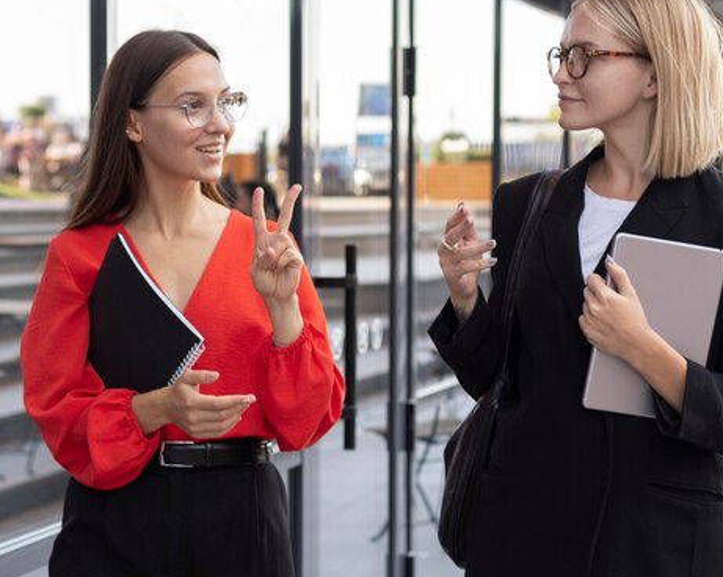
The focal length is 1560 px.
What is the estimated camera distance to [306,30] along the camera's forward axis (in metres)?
3.86

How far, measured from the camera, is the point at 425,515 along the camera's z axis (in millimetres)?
4981

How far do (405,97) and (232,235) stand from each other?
2366 mm

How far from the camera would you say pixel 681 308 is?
2.01 meters

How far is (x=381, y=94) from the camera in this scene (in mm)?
4514

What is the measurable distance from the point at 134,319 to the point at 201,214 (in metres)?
0.26

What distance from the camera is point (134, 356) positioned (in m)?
2.20

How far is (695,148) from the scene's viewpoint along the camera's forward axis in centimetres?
206

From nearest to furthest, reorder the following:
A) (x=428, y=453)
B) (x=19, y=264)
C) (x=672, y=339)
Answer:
(x=672, y=339), (x=19, y=264), (x=428, y=453)

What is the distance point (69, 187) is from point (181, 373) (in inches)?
31.2

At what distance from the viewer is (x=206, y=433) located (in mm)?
2123

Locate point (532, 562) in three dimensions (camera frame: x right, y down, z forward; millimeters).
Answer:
(231, 370, 2092)

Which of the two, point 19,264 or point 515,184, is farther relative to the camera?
point 19,264

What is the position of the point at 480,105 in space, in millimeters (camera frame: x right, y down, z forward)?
(420, -643, 5491)

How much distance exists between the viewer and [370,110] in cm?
445

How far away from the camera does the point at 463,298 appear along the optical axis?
7.04ft

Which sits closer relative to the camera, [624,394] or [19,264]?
[624,394]

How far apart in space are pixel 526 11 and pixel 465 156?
91 centimetres

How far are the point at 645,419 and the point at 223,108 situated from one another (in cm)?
77

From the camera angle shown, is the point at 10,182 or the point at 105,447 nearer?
the point at 105,447

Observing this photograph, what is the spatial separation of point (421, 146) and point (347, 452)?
3.65ft

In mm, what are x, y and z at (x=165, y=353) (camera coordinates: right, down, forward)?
(-271, 90, 2159)

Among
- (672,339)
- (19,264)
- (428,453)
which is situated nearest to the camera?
(672,339)
